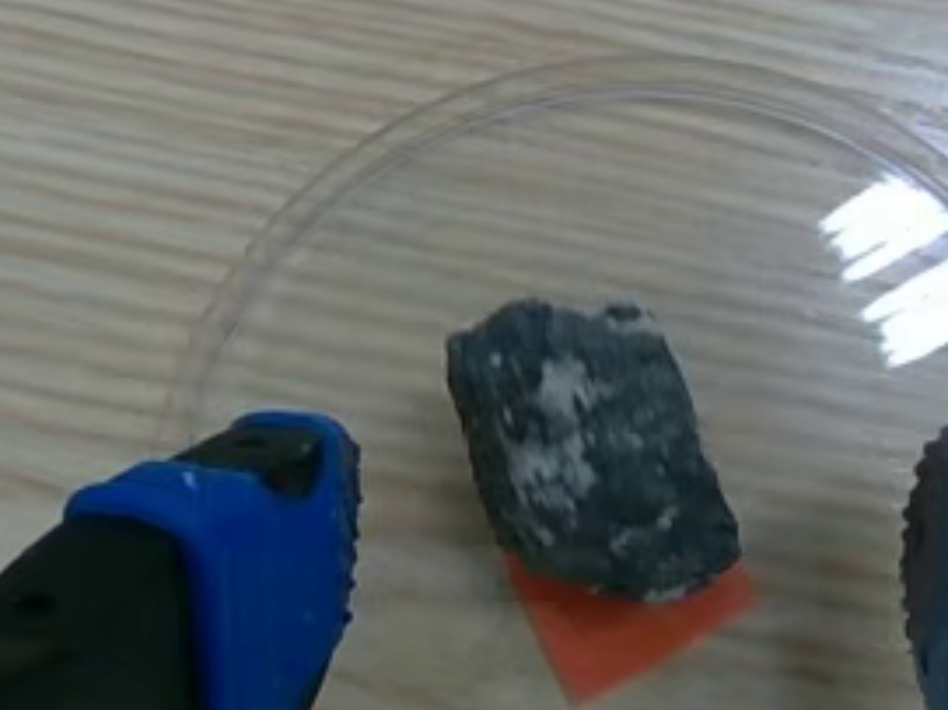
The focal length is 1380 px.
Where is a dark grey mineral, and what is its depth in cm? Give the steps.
Location: (582, 445)
Edges: (532, 297), (641, 604)
Size in the image = √((641 - 532)² + (604 - 297)²) = 326 px
Actual size ≈ 2.9 cm
Depth = focal length × actual size / size in the image = 1380 × 2.9 / 326 = 12.3 cm
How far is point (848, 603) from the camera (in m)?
0.133
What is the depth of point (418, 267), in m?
0.136
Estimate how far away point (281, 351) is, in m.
0.136
